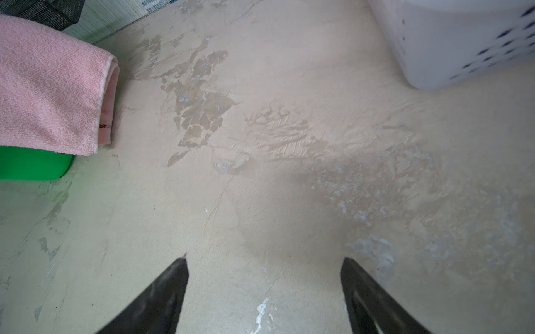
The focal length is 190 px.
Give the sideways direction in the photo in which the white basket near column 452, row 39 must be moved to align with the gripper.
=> left
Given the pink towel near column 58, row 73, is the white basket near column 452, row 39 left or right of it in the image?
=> right
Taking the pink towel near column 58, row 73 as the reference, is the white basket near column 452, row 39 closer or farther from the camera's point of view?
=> closer
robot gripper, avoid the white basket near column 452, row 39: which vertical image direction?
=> down
